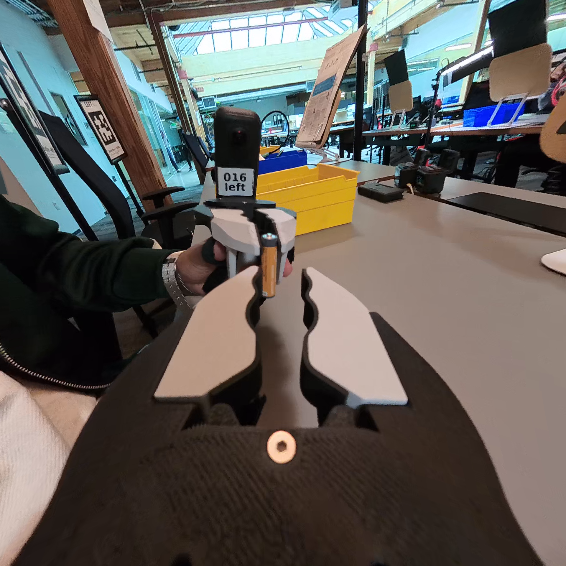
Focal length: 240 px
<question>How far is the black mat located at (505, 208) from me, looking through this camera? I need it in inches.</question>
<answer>18.4</answer>
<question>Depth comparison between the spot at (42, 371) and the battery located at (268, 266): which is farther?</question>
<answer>spot at (42, 371)</answer>
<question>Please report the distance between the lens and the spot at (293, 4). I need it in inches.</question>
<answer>179.8</answer>
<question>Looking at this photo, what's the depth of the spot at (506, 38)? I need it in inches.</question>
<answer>51.8</answer>
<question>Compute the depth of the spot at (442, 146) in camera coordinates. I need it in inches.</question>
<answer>98.8</answer>
